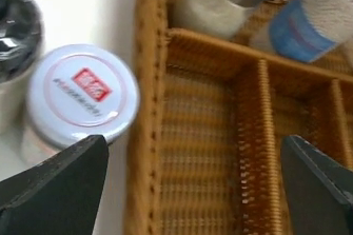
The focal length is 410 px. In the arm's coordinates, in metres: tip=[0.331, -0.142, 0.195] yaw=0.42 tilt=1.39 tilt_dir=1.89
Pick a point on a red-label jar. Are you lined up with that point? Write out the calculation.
Red-label jar: pixel (79, 99)
Where the gripper would land if it went straight down: (80, 226)
Error right in the image ≈ -0.028 m
Error up in the image ≈ 0.052 m
Image right, in the arm's axes = (cos(yaw), sin(yaw)) = (cos(0.42), sin(0.42)) = (0.913, 0.408)
Image up, in the arm's axes = (-sin(yaw), cos(yaw)) = (-0.408, 0.913)
Move = error right · image right + error up · image up = -0.028 · (0.913, 0.408) + 0.052 · (-0.408, 0.913) = (-0.047, 0.036) m
New position = tip + move = (0.331, -0.142) + (-0.047, 0.036) = (0.284, -0.106) m
Length of the move = √((-0.047)² + 0.036²) = 0.059 m
Lined up (within 0.02 m)? 0.059 ≥ 0.02, so no
